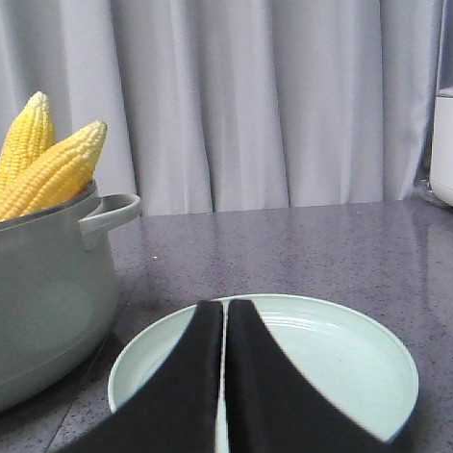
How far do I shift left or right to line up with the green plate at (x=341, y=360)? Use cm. Right by 8.4 cm
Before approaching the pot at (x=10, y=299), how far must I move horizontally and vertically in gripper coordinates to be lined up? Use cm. Left by 13.2 cm / down by 8.3 cm
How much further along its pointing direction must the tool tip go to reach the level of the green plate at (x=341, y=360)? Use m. Approx. 0.180 m
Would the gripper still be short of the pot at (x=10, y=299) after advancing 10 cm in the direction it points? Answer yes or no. Yes
